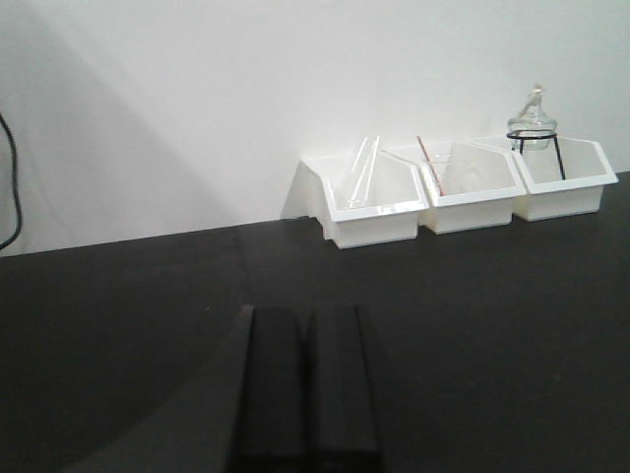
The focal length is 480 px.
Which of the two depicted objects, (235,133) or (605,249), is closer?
(605,249)

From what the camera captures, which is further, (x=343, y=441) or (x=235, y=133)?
(x=235, y=133)

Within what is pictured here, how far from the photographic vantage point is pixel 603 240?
2.242 ft

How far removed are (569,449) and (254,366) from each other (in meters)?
0.33

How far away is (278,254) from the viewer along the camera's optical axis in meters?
0.74

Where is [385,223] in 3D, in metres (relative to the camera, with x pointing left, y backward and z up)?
(-0.124, -0.735, -0.013)

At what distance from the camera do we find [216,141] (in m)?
0.87

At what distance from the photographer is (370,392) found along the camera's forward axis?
0.08 meters

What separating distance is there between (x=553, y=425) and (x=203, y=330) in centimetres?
34.6

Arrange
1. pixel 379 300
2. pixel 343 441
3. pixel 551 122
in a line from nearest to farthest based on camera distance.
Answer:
pixel 343 441
pixel 379 300
pixel 551 122

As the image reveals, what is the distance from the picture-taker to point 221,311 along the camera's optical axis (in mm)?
576

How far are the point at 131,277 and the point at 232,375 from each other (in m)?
0.66

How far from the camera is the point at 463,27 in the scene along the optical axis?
0.89 metres

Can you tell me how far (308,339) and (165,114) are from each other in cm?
80.2

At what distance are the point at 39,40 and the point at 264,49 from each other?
357mm

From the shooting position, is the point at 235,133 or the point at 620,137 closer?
the point at 235,133

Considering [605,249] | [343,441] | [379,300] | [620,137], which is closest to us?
[343,441]

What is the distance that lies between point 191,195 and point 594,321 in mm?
651

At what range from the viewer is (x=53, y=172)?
831mm

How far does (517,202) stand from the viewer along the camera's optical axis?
2.623 ft

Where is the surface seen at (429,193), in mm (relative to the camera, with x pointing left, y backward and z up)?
(-191, -738, 32)

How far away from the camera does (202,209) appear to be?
896 mm

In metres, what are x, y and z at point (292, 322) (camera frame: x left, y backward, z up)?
(0.002, -0.108, -0.024)
